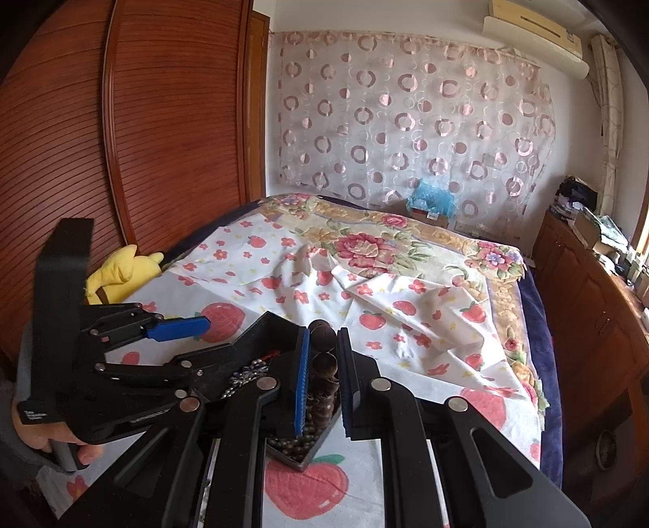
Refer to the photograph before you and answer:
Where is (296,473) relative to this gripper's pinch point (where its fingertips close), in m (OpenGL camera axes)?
(-0.027, -0.155, -0.053)

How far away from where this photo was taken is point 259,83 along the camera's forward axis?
1.630 metres

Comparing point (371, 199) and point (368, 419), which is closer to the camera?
point (368, 419)

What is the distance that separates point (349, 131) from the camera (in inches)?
68.44

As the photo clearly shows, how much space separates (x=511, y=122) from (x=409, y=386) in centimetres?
195.1

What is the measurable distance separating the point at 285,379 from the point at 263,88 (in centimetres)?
236.0

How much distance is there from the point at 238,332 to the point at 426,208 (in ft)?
5.740

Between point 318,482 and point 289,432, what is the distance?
7.45 inches

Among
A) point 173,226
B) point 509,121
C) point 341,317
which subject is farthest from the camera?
point 509,121

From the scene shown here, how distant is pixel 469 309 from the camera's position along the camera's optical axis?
635 mm

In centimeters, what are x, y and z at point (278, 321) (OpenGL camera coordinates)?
(-5.2, -5.4, -27.8)

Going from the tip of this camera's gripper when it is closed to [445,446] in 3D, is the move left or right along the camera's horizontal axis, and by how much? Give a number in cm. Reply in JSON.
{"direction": "right", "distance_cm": 3.4}

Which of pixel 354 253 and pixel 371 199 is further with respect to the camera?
pixel 371 199

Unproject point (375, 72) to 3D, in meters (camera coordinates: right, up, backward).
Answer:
(0.383, 1.498, -1.387)

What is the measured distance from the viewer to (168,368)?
129mm

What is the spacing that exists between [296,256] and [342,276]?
21.5cm

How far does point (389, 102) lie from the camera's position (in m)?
1.490

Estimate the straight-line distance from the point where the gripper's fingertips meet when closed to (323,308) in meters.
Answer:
0.618

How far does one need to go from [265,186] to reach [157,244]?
161.8 cm

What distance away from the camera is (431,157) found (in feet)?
5.308

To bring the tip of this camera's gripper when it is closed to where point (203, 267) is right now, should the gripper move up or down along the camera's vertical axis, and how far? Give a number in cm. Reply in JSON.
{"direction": "up", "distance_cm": 5.8}

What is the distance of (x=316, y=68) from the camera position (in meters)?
1.507

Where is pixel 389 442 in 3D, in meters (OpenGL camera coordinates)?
(0.017, -0.043, -0.052)

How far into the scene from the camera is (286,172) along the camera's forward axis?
7.030 feet

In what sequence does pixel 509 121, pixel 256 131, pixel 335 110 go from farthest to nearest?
pixel 256 131
pixel 335 110
pixel 509 121

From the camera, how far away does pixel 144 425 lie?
0.087 meters

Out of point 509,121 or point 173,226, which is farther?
point 509,121
